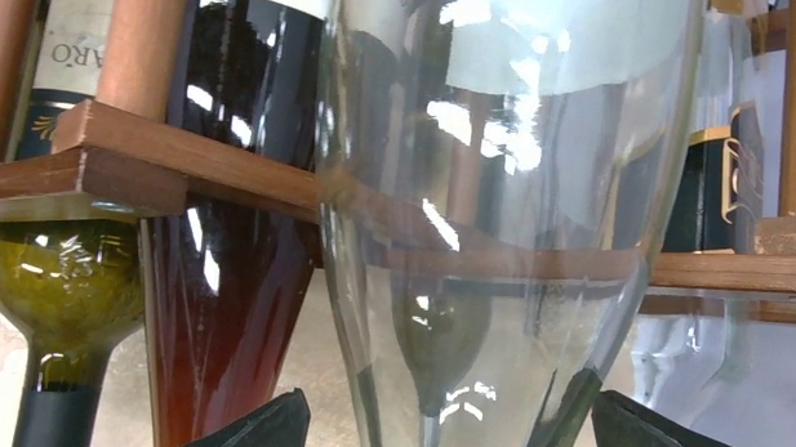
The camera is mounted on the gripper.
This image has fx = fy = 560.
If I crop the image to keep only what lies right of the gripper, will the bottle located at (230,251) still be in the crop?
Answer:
no
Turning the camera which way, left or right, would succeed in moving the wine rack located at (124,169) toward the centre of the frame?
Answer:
left
